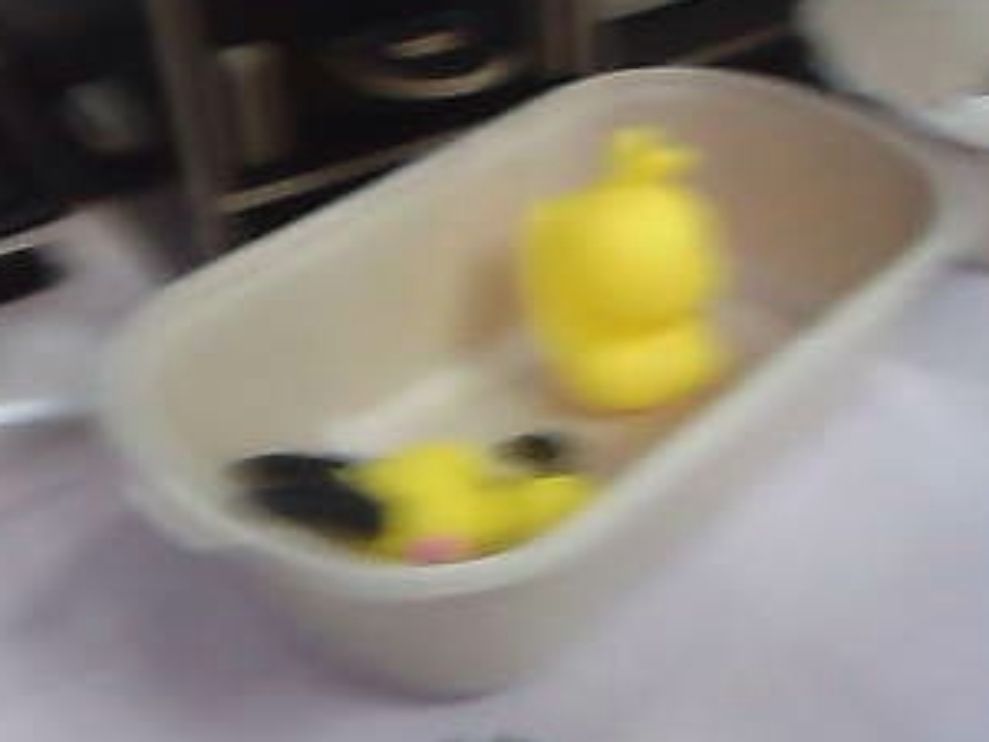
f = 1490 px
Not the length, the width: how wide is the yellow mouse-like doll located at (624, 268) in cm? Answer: 4.5 centimeters.
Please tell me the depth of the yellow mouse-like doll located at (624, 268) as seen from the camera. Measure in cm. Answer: 32.3 centimeters.
